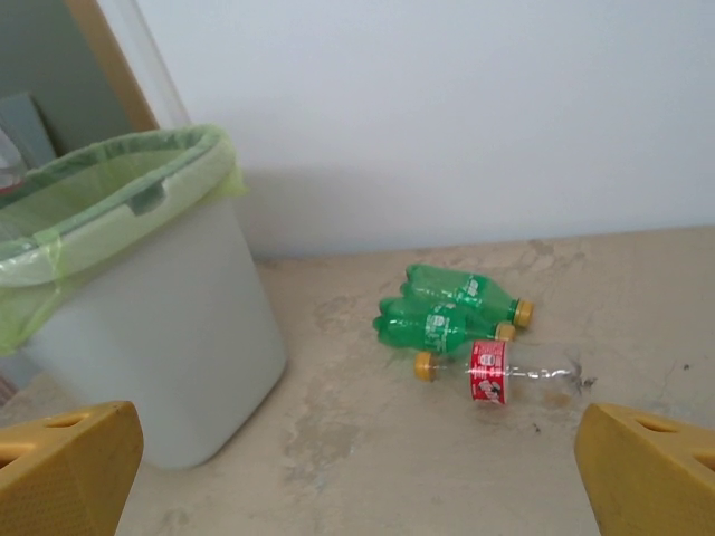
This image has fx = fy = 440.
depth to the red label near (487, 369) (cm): 42
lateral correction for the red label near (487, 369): right
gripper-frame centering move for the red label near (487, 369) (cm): right 12, then down 20
